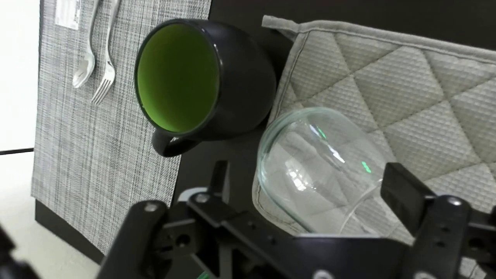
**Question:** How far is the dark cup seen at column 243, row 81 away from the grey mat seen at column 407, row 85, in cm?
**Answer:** 13.4 centimeters

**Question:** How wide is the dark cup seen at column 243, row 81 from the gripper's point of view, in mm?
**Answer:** 115 millimeters

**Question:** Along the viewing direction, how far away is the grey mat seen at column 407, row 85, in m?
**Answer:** 0.232 meters

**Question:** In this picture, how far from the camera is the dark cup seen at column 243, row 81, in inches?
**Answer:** 8.4 inches

